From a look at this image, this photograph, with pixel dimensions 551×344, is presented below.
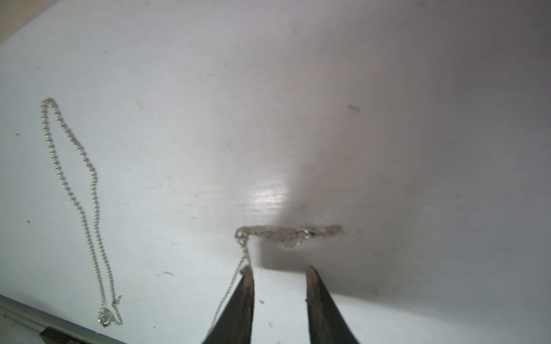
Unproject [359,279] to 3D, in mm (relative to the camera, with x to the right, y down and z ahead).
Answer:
(38, 46, 89)

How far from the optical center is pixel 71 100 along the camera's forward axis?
0.106 metres

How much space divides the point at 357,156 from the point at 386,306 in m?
0.070

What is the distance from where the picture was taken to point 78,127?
0.367 feet

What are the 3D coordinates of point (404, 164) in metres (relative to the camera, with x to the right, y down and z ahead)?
(0.043, -0.002, 0.066)

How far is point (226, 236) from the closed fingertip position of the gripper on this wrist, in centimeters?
3.5

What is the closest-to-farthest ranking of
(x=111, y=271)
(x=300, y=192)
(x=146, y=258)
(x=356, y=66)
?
(x=356, y=66) < (x=300, y=192) < (x=146, y=258) < (x=111, y=271)

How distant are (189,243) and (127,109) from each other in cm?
7.6

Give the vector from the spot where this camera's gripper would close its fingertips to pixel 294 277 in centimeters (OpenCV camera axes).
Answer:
(0.8, 0.1, 0.6)

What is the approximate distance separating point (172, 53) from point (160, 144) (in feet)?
0.132

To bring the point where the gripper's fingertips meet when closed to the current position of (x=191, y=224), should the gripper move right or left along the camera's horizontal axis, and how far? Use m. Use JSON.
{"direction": "left", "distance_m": 0.050}

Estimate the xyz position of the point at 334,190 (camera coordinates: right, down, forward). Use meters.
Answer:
(0.023, 0.007, 0.077)

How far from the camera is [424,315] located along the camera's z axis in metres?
0.085

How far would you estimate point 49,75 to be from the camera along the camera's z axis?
10.4cm

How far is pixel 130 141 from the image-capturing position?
102 mm

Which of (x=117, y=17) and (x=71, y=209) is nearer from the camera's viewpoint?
(x=117, y=17)

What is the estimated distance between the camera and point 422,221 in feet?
0.233

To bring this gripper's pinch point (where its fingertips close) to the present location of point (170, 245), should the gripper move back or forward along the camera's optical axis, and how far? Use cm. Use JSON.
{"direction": "forward", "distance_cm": 2.9}

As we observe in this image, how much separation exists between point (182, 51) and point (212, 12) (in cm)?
1.8

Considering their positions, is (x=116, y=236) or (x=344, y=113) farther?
(x=116, y=236)

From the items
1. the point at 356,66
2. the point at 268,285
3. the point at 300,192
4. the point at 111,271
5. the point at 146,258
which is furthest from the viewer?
the point at 111,271

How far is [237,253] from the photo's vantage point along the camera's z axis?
4.23 inches

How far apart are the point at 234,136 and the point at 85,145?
10.3cm

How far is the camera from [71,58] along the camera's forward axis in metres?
0.095

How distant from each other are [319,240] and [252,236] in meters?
0.034

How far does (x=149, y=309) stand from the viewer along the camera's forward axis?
0.168m

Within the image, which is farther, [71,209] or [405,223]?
[71,209]
